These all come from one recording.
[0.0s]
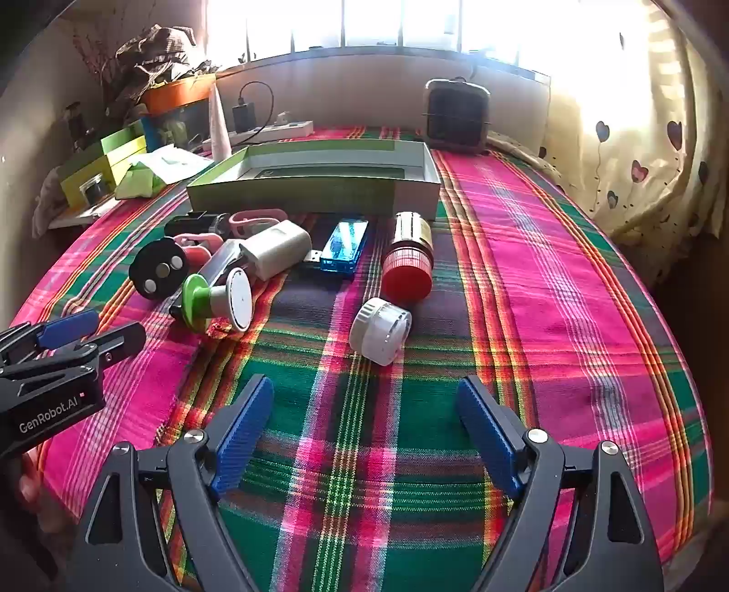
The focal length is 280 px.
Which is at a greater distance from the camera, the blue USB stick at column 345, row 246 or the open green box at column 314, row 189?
the open green box
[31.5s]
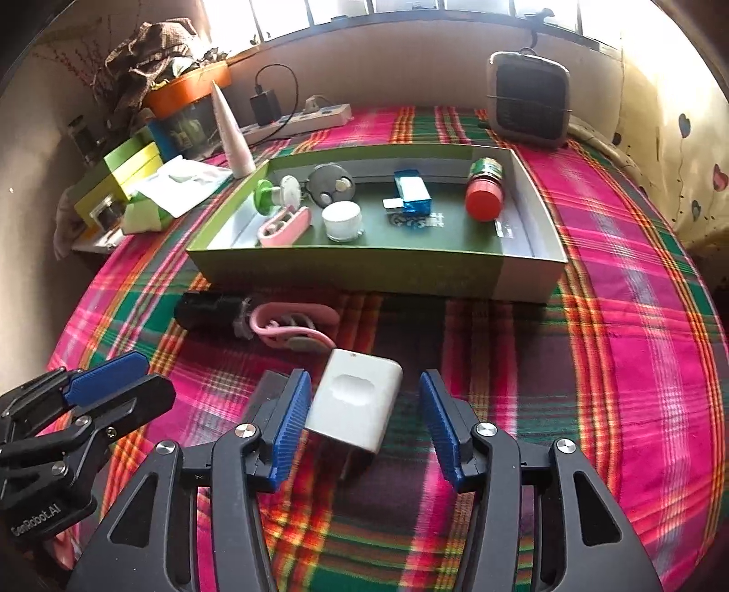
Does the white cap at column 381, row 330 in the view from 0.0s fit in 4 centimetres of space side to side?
yep
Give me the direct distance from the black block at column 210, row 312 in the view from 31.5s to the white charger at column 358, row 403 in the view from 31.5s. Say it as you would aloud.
eleven centimetres
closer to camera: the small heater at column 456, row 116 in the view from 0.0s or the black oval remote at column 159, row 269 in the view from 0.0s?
the black oval remote
